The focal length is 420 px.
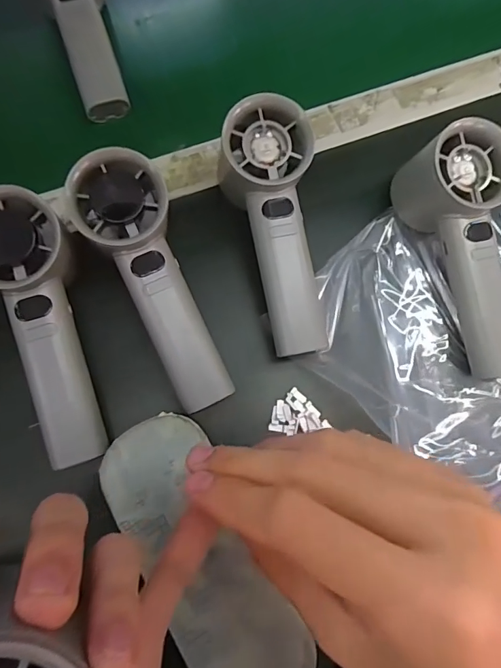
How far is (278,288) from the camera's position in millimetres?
269

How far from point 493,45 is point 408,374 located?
1.769ft

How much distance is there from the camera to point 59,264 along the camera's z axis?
25.2 centimetres

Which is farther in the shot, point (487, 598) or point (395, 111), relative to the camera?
point (395, 111)

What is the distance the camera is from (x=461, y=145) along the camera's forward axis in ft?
0.891

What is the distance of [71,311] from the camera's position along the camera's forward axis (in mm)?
250

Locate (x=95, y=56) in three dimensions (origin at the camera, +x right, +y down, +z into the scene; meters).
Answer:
(-0.117, -0.210, 0.307)

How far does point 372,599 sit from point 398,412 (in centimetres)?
14.8

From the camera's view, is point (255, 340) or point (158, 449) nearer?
point (158, 449)

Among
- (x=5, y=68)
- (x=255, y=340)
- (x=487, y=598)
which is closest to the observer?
(x=487, y=598)

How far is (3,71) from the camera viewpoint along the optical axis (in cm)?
76.7

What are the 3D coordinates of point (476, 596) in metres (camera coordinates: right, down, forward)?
(0.055, 0.064, 0.109)

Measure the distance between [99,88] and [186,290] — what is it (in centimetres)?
17.7

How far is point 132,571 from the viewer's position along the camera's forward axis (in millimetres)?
138

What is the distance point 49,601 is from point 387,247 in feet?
0.920

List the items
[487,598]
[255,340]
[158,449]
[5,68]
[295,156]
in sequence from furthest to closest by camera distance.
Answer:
[5,68] → [255,340] → [295,156] → [158,449] → [487,598]

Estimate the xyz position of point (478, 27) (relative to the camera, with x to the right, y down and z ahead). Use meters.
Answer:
(0.296, -0.401, 0.555)

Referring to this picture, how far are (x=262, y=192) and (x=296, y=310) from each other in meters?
0.078

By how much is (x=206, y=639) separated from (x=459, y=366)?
0.224 metres

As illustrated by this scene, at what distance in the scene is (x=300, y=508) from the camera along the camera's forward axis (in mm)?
126

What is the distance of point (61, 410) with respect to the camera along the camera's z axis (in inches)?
9.50

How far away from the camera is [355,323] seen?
0.937ft

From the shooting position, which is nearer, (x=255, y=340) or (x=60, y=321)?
(x=60, y=321)
